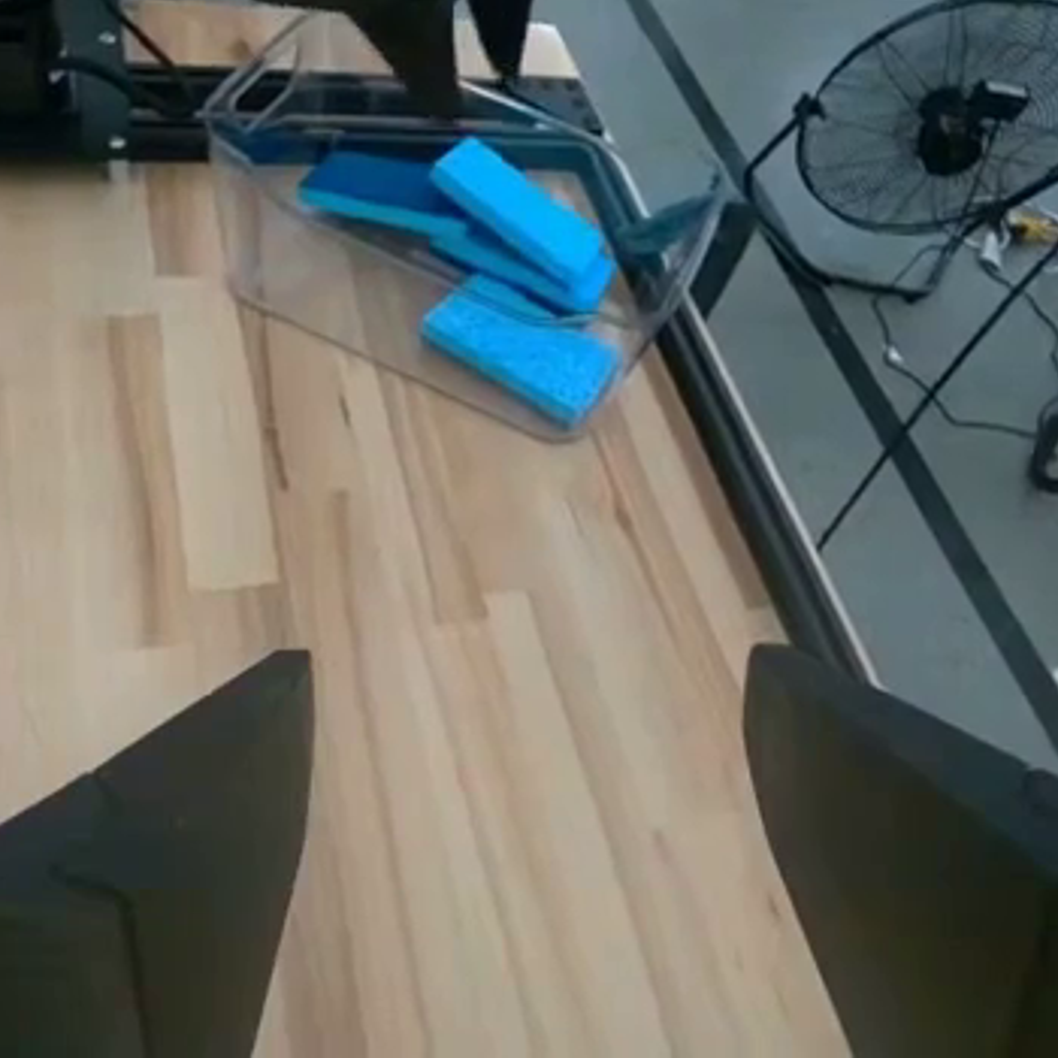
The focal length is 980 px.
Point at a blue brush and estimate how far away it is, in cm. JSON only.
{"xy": [364, 185], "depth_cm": 58.8}
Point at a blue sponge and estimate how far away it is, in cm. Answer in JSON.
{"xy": [536, 358], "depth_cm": 55.1}
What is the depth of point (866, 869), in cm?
8.1
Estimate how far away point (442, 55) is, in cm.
38.3
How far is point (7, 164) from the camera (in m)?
0.581
